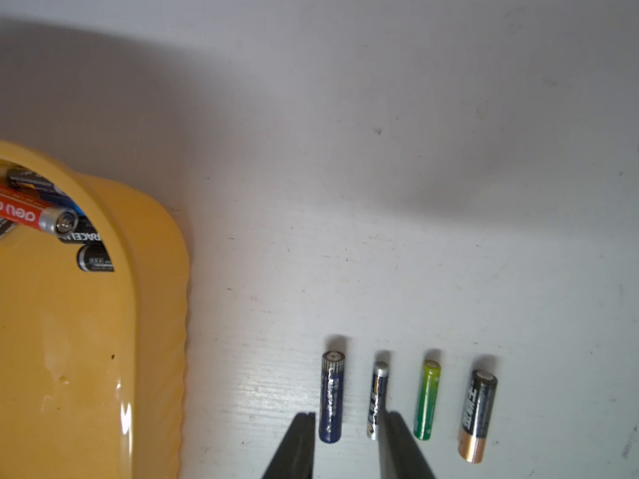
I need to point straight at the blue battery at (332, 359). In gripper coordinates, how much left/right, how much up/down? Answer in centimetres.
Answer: Left by 0.6 cm, then down by 3.4 cm
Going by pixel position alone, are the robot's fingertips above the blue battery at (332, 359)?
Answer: No
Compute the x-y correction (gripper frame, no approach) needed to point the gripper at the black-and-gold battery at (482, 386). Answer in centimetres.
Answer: Right by 7.7 cm, then down by 4.8 cm
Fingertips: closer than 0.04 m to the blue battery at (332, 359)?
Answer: No
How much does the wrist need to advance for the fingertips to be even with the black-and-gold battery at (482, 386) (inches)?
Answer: 2.3 in
